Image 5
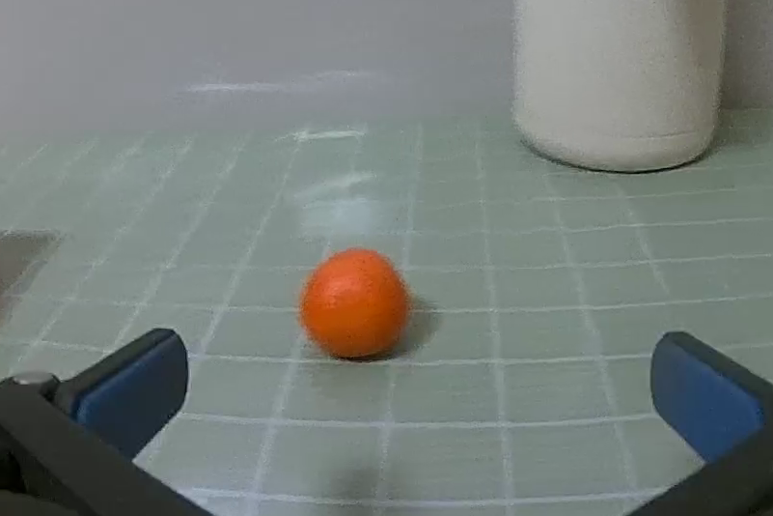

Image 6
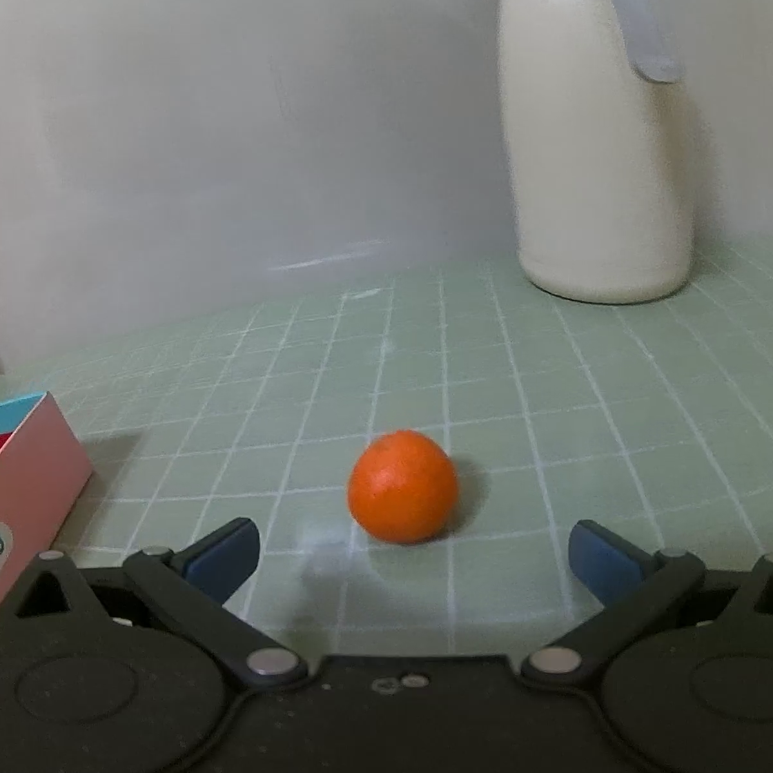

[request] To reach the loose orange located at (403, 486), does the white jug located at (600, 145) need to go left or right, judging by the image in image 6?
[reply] left
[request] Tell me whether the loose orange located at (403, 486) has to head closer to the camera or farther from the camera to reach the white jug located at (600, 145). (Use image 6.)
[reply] farther
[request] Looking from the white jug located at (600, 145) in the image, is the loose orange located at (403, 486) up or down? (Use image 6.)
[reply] down
